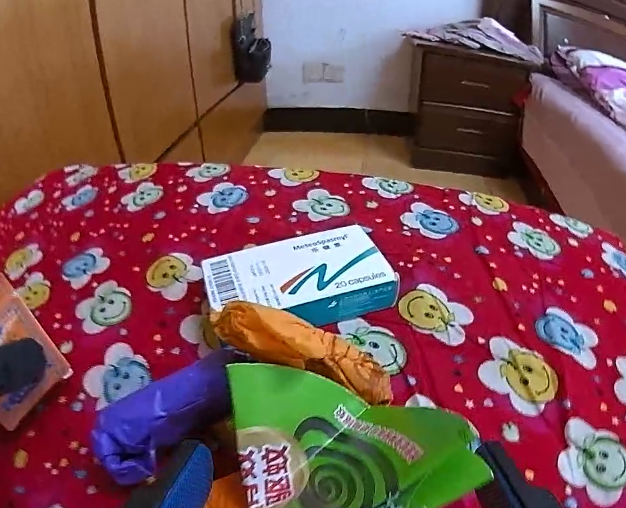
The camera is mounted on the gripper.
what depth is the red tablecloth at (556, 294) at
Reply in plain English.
Depth: 20.7 centimetres.

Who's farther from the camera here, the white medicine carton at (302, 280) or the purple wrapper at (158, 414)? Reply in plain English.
The white medicine carton, it's more distant.

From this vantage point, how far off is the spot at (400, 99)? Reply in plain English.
Its depth is about 174.0 centimetres.

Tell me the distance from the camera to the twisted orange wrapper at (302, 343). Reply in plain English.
12.7 centimetres.

